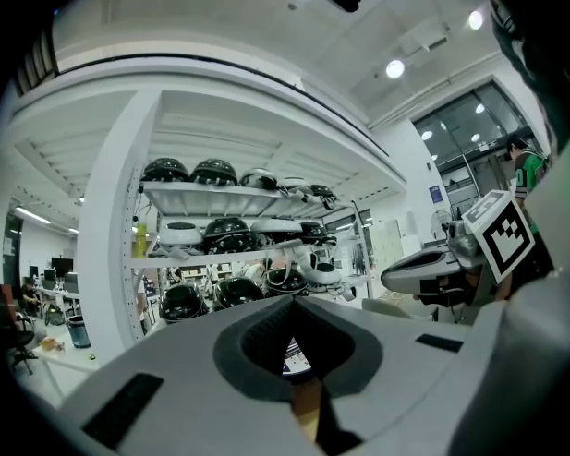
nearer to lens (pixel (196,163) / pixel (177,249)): pixel (177,249)
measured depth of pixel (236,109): 96.0 centimeters
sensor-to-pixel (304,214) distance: 177.9 centimeters
